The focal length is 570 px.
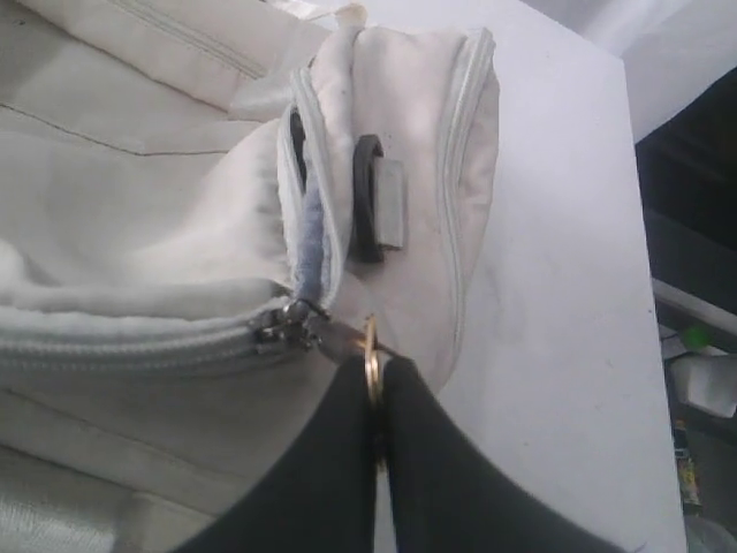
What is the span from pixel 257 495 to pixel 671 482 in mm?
410

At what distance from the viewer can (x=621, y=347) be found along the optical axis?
0.437m

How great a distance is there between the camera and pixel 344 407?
95 mm

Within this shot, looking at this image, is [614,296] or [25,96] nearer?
[25,96]

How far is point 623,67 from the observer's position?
2.237 ft

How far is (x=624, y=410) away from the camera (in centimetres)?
40.6

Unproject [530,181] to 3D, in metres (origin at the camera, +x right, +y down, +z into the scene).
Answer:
(0.141, -0.060, 0.494)

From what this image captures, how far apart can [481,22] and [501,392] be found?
0.398 meters

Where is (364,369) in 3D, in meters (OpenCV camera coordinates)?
(-0.001, 0.023, 0.110)

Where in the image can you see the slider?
(287,328)

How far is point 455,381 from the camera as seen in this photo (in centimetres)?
35.8

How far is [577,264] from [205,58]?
32.1 cm

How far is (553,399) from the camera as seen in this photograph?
0.385 metres

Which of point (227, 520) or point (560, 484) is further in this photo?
point (560, 484)

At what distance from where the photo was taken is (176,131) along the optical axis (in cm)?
35.2

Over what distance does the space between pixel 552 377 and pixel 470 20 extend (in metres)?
0.377

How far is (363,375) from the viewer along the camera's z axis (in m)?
0.107

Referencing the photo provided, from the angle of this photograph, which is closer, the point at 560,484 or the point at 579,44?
the point at 560,484

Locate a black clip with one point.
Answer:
[369,196]
